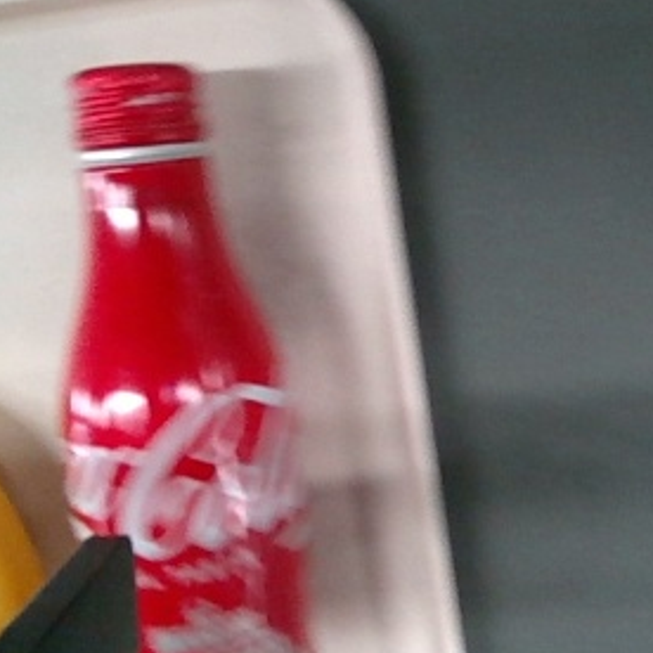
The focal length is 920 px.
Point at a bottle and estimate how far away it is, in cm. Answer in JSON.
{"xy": [180, 427], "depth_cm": 18.4}
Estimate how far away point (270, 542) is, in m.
0.20
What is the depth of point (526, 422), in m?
0.24
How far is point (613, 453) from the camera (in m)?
0.24
